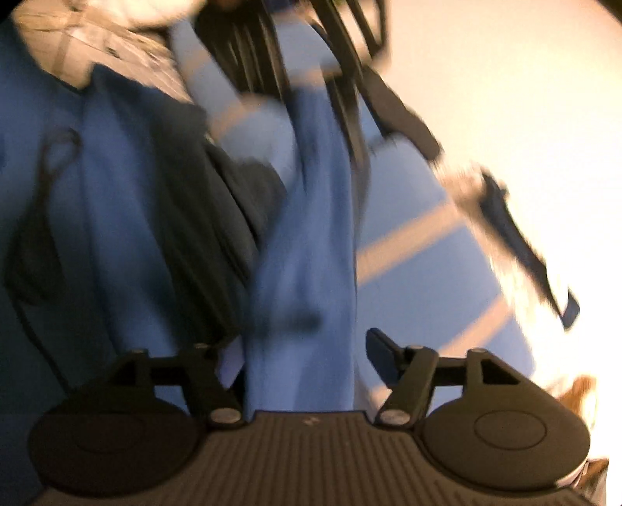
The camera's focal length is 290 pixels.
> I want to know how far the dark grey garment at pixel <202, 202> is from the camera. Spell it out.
Thirteen inches.
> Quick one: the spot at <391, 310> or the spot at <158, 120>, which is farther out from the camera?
The spot at <391, 310>.
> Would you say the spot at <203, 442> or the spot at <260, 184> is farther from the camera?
The spot at <260, 184>.
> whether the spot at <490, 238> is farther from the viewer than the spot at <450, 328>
Yes.
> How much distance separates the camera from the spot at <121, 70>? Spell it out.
Thirteen inches.
